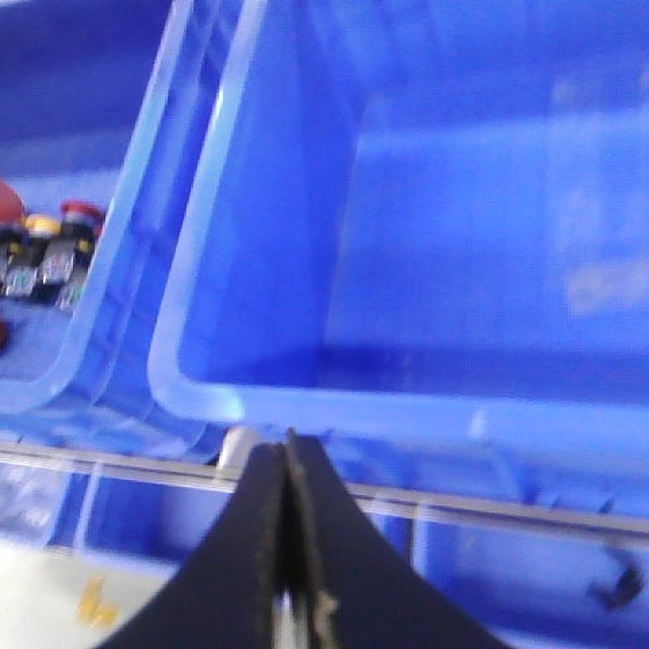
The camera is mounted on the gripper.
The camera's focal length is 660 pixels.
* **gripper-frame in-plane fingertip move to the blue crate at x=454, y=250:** 11.5 cm to the right, 4.9 cm down
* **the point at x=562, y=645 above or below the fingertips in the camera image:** below
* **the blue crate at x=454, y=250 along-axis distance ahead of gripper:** 33.5 cm
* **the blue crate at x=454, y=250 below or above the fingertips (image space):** above
